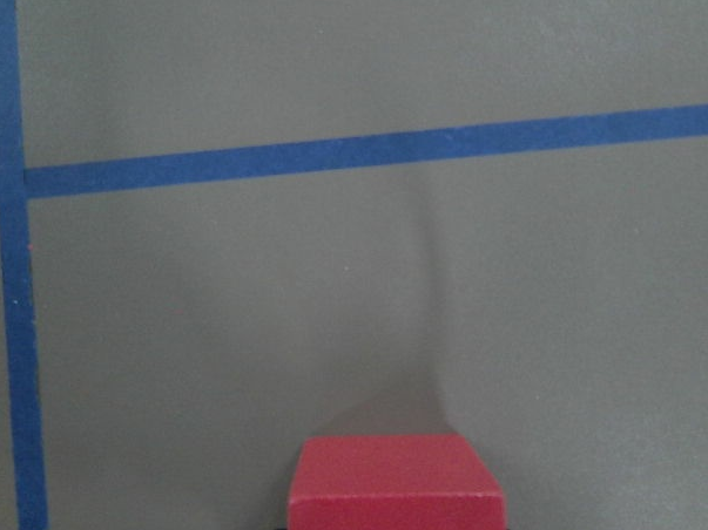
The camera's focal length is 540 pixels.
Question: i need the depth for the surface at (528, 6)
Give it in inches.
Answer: Maybe 7 inches.

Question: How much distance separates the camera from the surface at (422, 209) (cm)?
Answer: Estimated at 18 centimeters.

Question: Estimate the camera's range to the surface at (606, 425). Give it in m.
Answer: Its depth is about 0.17 meters.

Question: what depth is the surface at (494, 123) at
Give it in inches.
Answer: Depth: 7 inches.

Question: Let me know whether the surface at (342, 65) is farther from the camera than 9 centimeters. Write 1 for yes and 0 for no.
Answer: 1

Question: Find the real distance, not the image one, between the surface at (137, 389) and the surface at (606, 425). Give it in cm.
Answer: It's about 15 centimeters.

